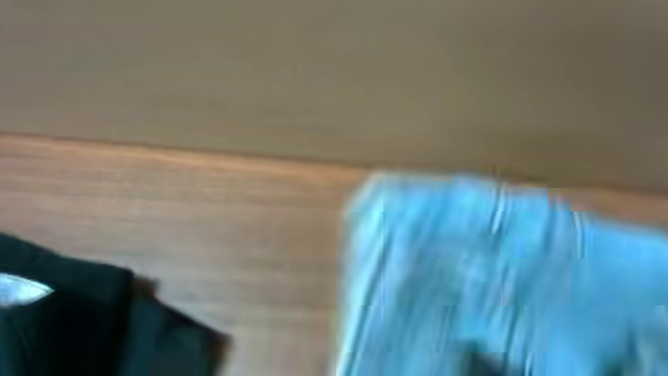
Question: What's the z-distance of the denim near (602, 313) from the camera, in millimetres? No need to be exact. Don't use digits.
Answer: two hundred sixty-four millimetres

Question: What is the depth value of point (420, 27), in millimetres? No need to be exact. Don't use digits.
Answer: two hundred eight millimetres

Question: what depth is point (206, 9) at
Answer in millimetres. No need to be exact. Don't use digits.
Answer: two hundred sixteen millimetres

